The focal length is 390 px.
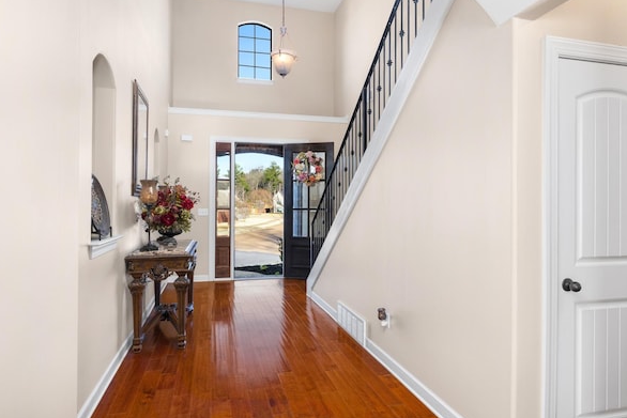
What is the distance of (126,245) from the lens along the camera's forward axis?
3.50 m

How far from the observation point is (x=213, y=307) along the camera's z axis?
495 centimetres

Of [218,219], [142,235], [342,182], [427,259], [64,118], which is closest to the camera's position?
[64,118]

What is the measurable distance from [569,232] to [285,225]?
5177 mm

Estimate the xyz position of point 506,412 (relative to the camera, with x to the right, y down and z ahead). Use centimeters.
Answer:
(93, 98, 189)

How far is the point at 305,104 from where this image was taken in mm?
7515

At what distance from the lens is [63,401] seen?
70.6 inches

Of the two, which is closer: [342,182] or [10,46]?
[10,46]

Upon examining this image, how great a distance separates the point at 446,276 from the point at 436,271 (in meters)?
0.12

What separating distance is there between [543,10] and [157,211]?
129 inches

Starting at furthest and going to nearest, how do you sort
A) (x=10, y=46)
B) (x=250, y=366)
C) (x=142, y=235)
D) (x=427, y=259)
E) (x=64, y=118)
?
(x=142, y=235) > (x=250, y=366) > (x=427, y=259) > (x=64, y=118) > (x=10, y=46)

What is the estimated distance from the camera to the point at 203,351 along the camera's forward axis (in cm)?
346

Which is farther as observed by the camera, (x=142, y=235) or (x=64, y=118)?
(x=142, y=235)

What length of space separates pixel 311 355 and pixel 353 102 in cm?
460

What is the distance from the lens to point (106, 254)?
9.19 feet

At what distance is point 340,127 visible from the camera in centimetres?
696

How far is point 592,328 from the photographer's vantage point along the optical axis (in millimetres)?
1955

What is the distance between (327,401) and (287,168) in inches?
182

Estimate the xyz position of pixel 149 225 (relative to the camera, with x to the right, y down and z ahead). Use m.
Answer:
(-1.58, 0.15, 3.75)

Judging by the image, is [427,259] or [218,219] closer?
[427,259]

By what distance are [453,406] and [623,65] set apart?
207cm

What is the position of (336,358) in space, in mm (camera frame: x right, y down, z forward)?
(195, 1268, 3310)

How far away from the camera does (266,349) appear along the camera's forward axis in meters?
3.52
